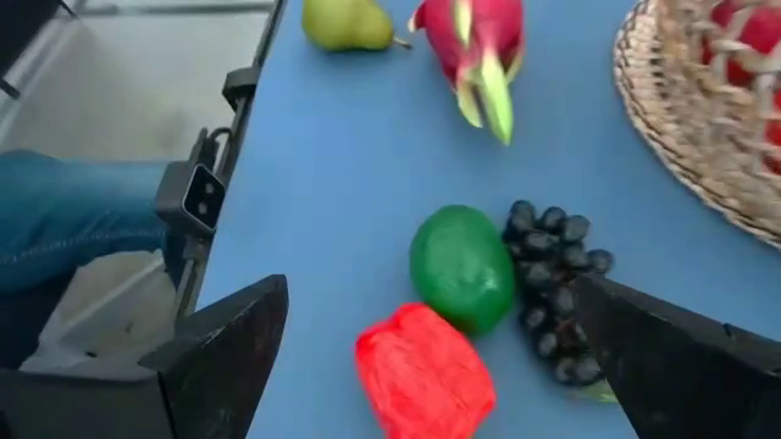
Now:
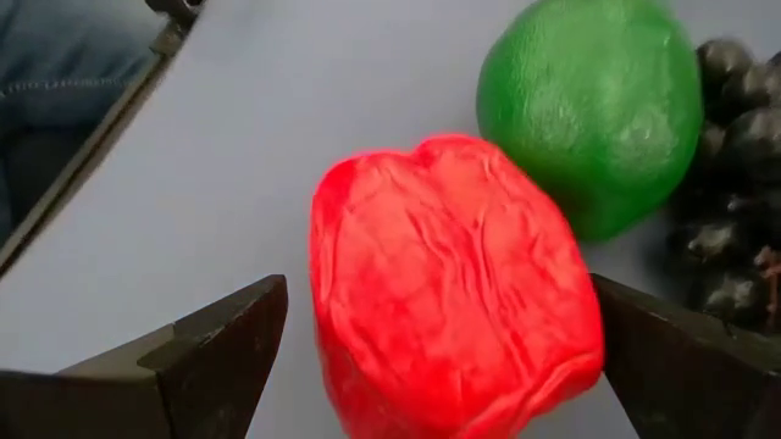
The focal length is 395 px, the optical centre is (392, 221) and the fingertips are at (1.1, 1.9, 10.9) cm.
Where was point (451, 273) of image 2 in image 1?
[428, 379]
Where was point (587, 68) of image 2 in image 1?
[458, 260]
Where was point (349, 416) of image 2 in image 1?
out of view
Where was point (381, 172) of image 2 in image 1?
[386, 341]
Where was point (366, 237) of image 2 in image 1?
[390, 374]
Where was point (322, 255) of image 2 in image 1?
[372, 387]
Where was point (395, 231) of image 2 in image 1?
[401, 368]
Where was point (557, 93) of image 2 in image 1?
[449, 276]
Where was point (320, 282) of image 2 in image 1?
[376, 401]
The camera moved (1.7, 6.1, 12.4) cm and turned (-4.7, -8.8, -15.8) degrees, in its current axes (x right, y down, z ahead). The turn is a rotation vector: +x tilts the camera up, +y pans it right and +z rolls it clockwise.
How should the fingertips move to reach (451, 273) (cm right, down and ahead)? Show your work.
Same point in image 1: (428, 379)
Lens distortion: small
With the camera's turn undone = (428, 379) rotated by (4.7, 8.8, 15.8) degrees = (448, 357)
Parallax in y = 357 - 273 = 84 px
Pixels from centre = 357 - 221 = 136 px
Depth = (focal length * move down - pixels from centre * move ahead) / parallax = (395 * 6.1 - 136 * 12.4) / 84 = (2409.5 - 1686.4) / 84 = 723.1 / 84 = 8.6 cm
Right of the camera = (x - centre x) * depth / focal length = (451 - 392) * 8.6 / 395 = 1.3 cm
Down from the camera = (y - centre y) * depth / focal length = (273 - 221) * 8.6 / 395 = 1.1 cm
From the fingertips = (right, down, depth) - fingertips = (1.3, 1.1, 8.6) - (1.1, 1.9, 10.9) = (0.2, -0.8, -2.3) cm
If I closed now, would that point be between the fingertips? maybe
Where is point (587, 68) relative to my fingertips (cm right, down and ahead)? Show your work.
Same point in image 1: (458, 260)
Lens distortion: small
With the camera's turn undone = (458, 260) rotated by (4.7, 8.8, 15.8) degrees = (512, 254)
Parallax in y = 254 - 68 = 186 px
Pixels from centre = 254 - 221 = 33 px
Depth = (focal length * move down - pixels from centre * move ahead) / parallax = (395 * 6.1 - 33 * 12.4) / 186 = (2409.5 - 409.2) / 186 = 2000.3 / 186 = 10.8 cm
Right of the camera = (x - centre x) * depth / focal length = (587 - 392) * 10.8 / 395 = 5.3 cm
Down from the camera = (y - centre y) * depth / focal length = (68 - 221) * 10.8 / 395 = -4.2 cm
From the fingertips = (right, down, depth) - fingertips = (5.3, -4.2, 10.8) - (1.1, 1.9, 10.9) = (4.2, -6.1, -0.1) cm
If I closed now, would that point be between the fingertips? no
